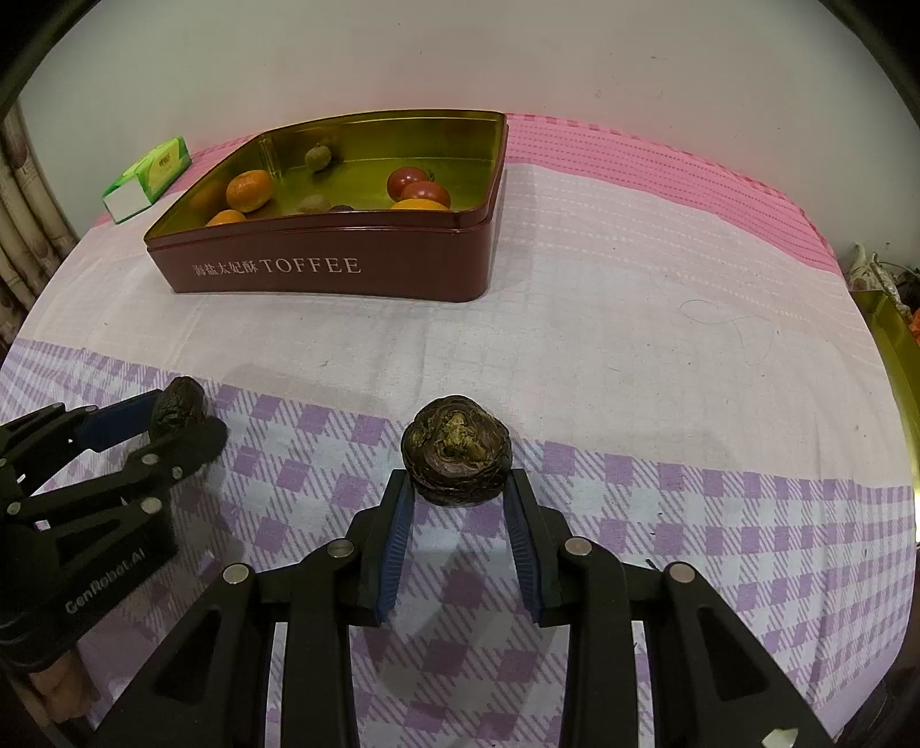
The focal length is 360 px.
check: width of the wrinkled dark fruit at x=455, y=447 < 1.7 cm?
no
